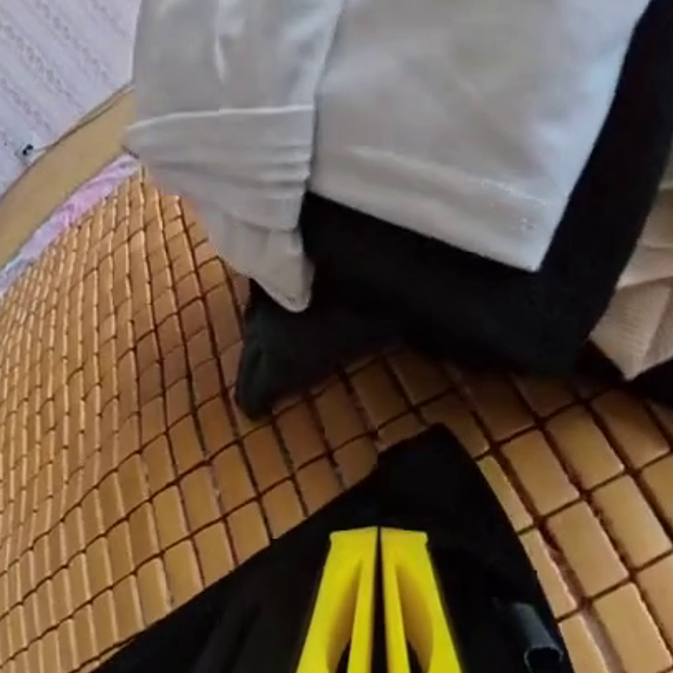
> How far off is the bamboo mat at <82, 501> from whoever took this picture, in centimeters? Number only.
38.7
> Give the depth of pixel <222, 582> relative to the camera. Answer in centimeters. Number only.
26.0
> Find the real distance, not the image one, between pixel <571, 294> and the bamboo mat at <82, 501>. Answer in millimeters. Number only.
422
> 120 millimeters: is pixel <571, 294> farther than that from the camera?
yep
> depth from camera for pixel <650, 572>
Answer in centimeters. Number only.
17.3
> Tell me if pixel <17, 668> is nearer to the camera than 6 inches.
nope
